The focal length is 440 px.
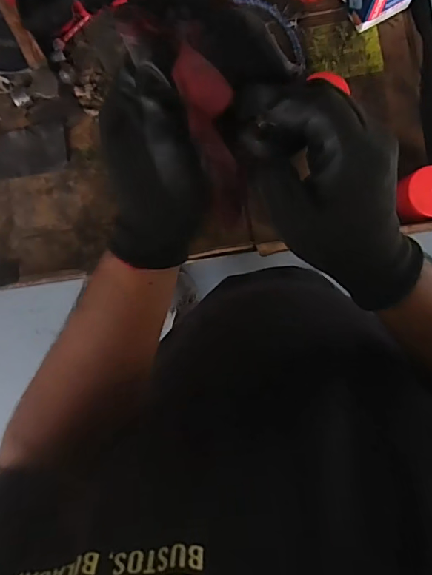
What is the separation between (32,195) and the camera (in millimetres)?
618

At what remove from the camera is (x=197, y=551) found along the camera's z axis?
190 mm

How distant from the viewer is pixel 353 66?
23.34 inches

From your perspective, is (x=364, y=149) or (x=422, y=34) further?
(x=422, y=34)

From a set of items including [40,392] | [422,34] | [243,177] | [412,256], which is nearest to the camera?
[243,177]

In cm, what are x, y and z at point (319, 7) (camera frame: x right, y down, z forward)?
(14.7, -39.8, 58.6)

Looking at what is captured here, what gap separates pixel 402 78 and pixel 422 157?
11.8 centimetres

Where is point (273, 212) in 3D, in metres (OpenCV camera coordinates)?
(0.035, -0.047, 0.270)

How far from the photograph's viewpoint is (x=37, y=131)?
0.611 m

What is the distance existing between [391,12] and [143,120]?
0.511 metres

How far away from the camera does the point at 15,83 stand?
604 millimetres

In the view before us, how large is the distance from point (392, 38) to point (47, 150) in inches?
20.33

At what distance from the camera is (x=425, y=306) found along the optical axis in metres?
0.292

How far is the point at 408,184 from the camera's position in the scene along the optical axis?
54.5 cm

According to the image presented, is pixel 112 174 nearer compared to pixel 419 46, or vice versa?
pixel 112 174

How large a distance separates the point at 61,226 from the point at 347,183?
463mm

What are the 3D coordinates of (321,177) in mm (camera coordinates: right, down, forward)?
(59, -62, 244)

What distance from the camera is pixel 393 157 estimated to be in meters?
0.239

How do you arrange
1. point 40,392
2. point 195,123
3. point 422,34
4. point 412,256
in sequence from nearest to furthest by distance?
point 195,123 → point 412,256 → point 40,392 → point 422,34

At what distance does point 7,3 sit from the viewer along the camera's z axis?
56.2 cm

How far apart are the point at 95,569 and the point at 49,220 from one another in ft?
1.661

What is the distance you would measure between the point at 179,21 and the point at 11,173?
1.526 ft

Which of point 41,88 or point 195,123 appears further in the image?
point 41,88
